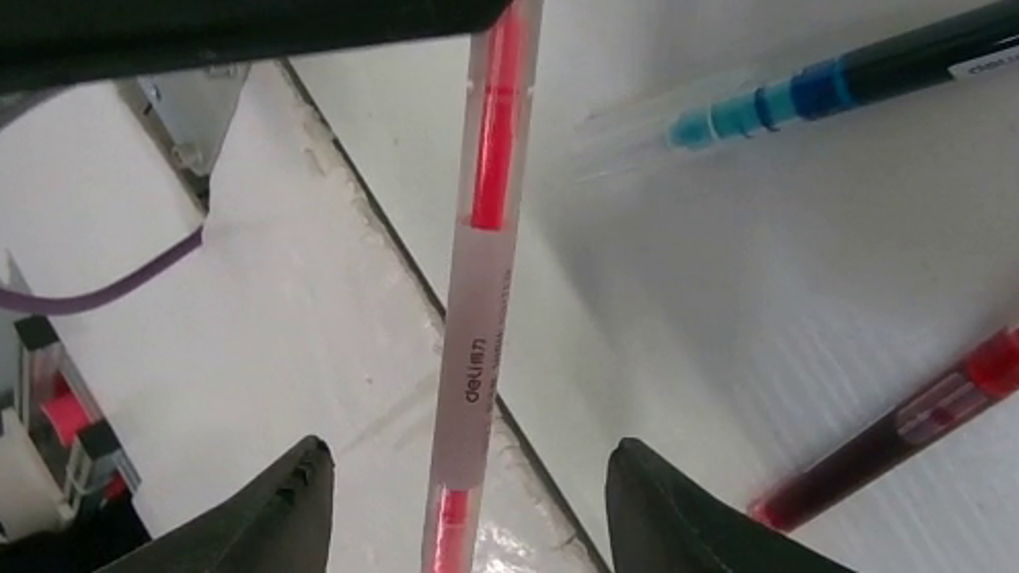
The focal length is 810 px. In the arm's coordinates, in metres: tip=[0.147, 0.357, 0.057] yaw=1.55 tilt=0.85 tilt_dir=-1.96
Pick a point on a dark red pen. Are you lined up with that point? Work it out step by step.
Dark red pen: pixel (964, 397)
Going straight down, the gripper lands at: (469, 457)
Gap right in the picture ~ 0.061 m
Gap up in the picture ~ 0.012 m
Picture right, in the arm's axes = (cos(yaw), sin(yaw)) = (cos(1.55), sin(1.55)) = (0.021, 1.000)
Picture up, in the arm's axes = (-sin(yaw), cos(yaw)) = (-1.000, 0.021)
Move = gap right * picture right + gap up * picture up = 0.061 * (0.021, 1.000) + 0.012 * (-1.000, 0.021) = (-0.011, 0.061) m
Goal = tip + move = (0.147, 0.357) + (-0.011, 0.061) = (0.136, 0.418) m
Length of the move = sqrt((-0.011)**2 + 0.061**2) = 0.062 m
Lined up (within 0.02 m)? 0.062 >= 0.02, so no
